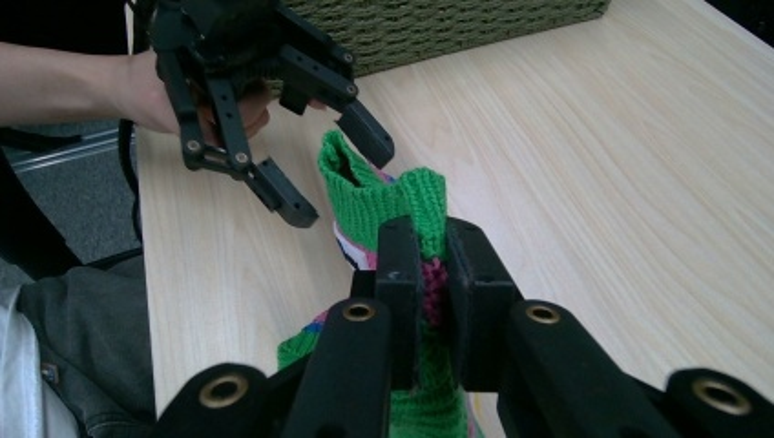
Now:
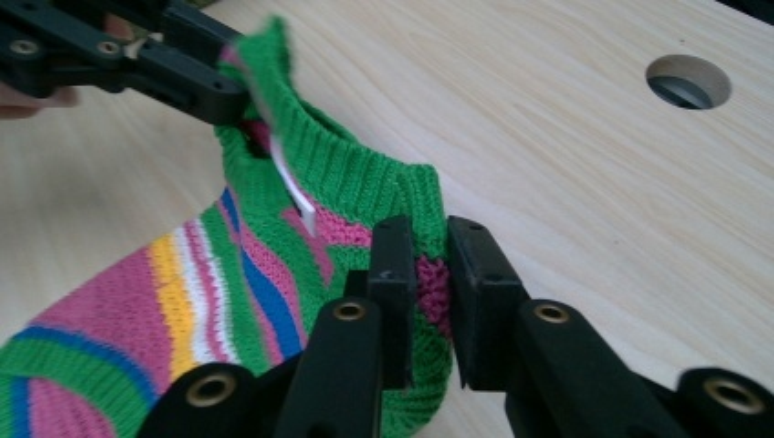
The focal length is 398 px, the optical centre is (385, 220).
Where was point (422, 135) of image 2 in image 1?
[653, 214]
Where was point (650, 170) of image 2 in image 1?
out of view
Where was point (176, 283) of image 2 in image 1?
hidden
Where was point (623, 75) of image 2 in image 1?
out of view
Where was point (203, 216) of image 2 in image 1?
hidden
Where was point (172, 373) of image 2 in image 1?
hidden
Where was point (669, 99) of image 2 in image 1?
out of view
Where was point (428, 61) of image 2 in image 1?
[661, 151]
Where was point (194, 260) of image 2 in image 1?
hidden
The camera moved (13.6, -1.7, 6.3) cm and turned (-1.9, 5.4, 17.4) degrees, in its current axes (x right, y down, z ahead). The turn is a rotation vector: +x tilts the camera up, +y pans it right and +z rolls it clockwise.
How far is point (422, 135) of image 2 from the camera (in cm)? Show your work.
Same point in image 1: (653, 214)
Lens distortion: small
Corrected for the turn = (653, 214) rotated by (1.9, -5.4, -17.4) degrees = (588, 131)
Shift in x = 588 - 422 = 166 px
Pixels from centre = 588 - 385 = 203 px
Depth = (focal length * move right - pixels from centre * move ahead) / shift = (398 * 13.6 - 203 * 6.3) / 166 = (5412.8 - 1278.9) / 166 = 4133.9 / 166 = 24.9 cm
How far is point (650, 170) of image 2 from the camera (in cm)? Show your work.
Same point in image 1: out of view, so can't triangulate
Depth by eye: about 21.7 cm
